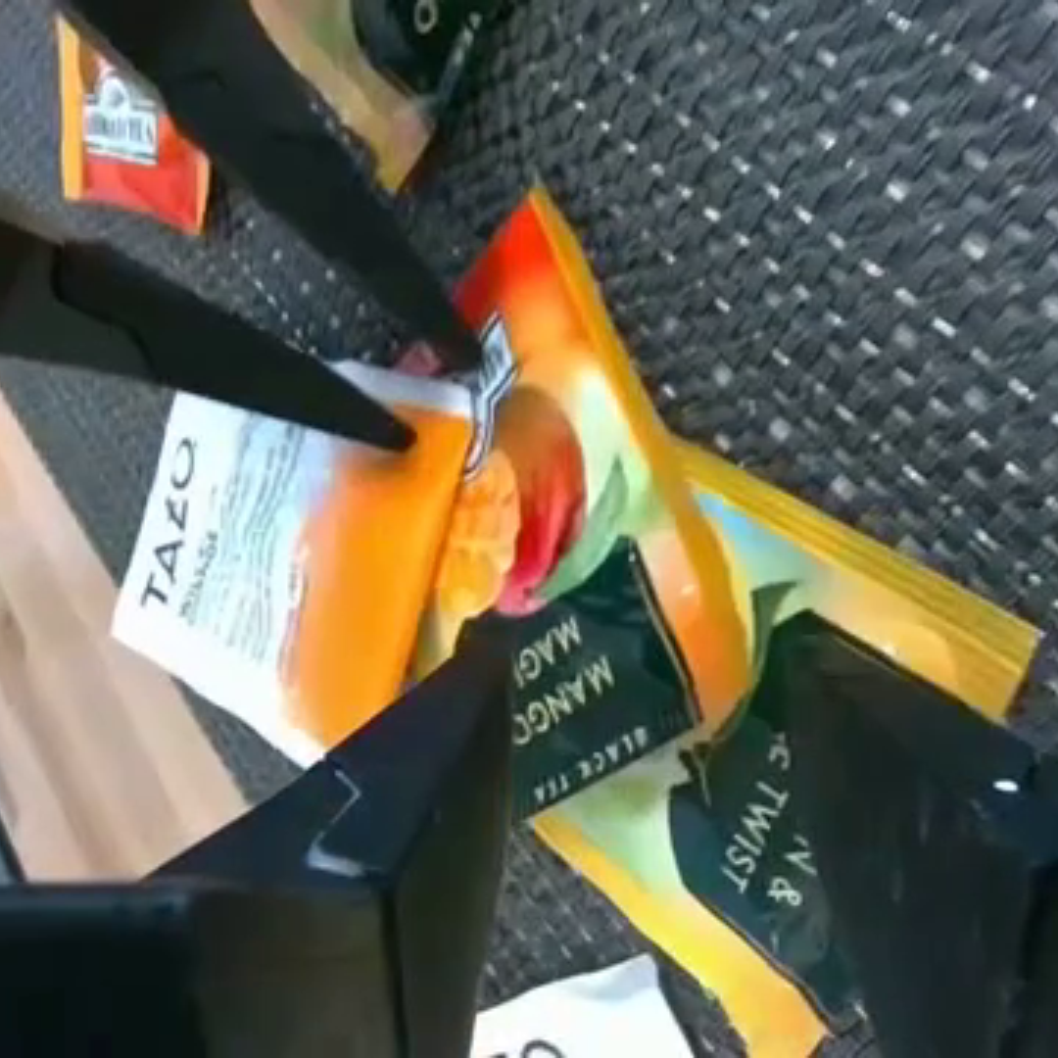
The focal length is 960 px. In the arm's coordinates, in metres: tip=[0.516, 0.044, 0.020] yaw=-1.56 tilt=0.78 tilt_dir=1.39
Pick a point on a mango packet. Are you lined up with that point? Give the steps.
Mango packet: at (598, 636)
Where the gripper would land if lowered straight down: (726, 666)
Error right in the picture ≈ -0.018 m
Error up in the picture ≈ 0.000 m
Picture right, in the arm's axes = (cos(yaw), sin(yaw)) = (cos(-1.56), sin(-1.56)) = (0.011, -1.000)
Picture up, in the arm's axes = (-sin(yaw), cos(yaw)) = (1.000, 0.011)
Move = error right · picture right + error up · picture up = -0.018 · (0.011, -1.000) + 0.000 · (1.000, 0.011) = (0.000, 0.018) m
Target = tip + move = (0.516, 0.044) + (0.000, 0.018) = (0.516, 0.062) m
Length of the move = √(0.000² + 0.018²) = 0.018 m
Lined up (within 0.02 m)? 0.018 < 0.02, so yes
